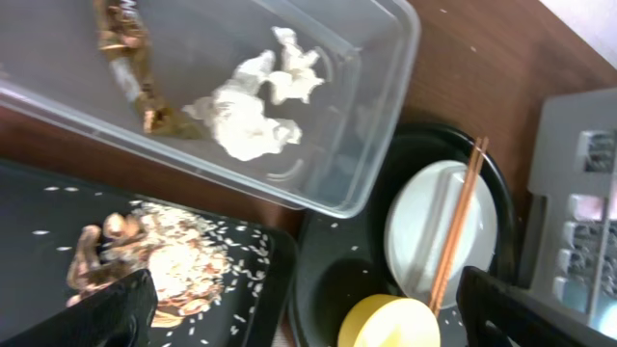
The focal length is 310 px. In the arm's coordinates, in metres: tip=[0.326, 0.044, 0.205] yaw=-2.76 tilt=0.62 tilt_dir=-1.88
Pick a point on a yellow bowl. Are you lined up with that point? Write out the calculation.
Yellow bowl: pixel (388, 321)
Going straight down, the gripper lands at: (213, 211)
Offset right in the picture ≈ 0.178 m
Offset up in the picture ≈ -0.121 m
Picture right, in the arm's axes = (cos(yaw), sin(yaw)) = (cos(-2.76), sin(-2.76)) = (-0.928, -0.372)
Picture up, in the arm's axes = (-sin(yaw), cos(yaw)) = (0.372, -0.928)
Move = offset right × picture right + offset up × picture up = 0.178 × (-0.928, -0.372) + (-0.121) × (0.372, -0.928) = (-0.210, 0.046) m
New position = tip + move = (0.326, 0.044) + (-0.210, 0.046) = (0.116, 0.090) m
Length of the move = √((-0.210)² + 0.046²) = 0.215 m
Lined up (within 0.02 m)? 0.215 ≥ 0.02, so no
